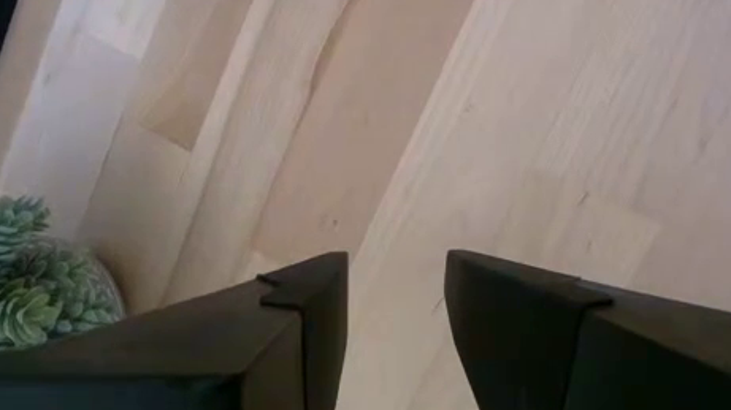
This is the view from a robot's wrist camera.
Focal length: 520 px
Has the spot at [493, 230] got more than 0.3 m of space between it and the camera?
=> no
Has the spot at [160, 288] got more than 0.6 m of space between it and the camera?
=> no
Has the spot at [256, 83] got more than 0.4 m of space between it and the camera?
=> no
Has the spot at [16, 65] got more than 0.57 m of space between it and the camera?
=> no
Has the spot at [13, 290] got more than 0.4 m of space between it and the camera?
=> no
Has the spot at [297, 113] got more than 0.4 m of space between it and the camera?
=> no
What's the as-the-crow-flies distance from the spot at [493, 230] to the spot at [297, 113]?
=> around 0.097 m
